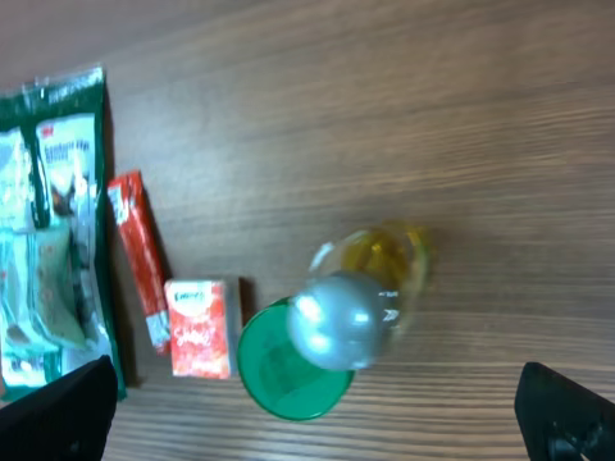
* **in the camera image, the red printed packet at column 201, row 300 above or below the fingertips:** Above
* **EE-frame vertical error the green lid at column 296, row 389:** 10.2 cm down
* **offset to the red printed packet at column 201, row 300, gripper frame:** 8.6 cm to the left; 10.5 cm down; 18.6 cm forward
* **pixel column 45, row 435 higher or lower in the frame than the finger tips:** Lower
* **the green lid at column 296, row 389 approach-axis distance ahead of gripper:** 9.7 cm
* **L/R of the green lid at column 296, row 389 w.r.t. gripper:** Left
